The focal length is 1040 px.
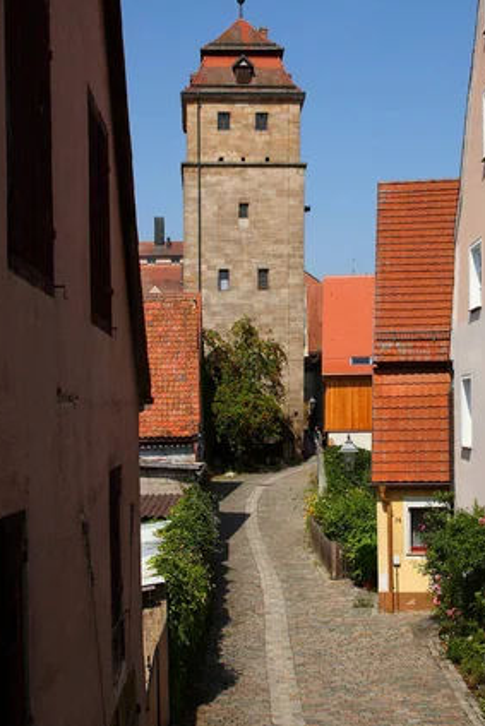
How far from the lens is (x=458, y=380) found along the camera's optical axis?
19.0 meters

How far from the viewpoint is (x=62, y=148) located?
222 inches

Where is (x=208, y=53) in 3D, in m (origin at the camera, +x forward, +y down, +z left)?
(51.97, -15.58, 1.73)

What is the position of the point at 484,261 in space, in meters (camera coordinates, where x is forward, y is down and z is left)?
(16.59, -1.64, -3.89)

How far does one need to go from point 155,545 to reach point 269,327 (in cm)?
3162

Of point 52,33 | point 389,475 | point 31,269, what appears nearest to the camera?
point 31,269

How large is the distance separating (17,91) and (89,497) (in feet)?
9.22

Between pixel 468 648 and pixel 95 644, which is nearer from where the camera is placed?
pixel 95 644

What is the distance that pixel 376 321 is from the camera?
21.1 meters

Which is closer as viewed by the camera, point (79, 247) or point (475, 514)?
point (79, 247)

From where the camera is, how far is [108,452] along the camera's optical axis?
7479 millimetres

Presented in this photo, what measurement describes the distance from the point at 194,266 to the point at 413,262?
28384 mm

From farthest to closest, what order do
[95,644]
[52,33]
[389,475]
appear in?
[389,475] → [95,644] → [52,33]

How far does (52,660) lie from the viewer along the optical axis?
5.00m

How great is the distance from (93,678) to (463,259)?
1344cm

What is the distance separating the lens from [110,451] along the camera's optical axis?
7601mm

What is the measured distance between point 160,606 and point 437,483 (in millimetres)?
7715

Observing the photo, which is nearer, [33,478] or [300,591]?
[33,478]

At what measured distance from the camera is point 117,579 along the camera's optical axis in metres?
7.93

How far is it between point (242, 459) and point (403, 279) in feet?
84.3

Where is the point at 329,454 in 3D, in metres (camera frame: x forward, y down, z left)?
(33.63, 2.98, -2.84)

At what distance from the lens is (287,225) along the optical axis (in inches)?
1953

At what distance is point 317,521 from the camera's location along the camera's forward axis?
27173 millimetres
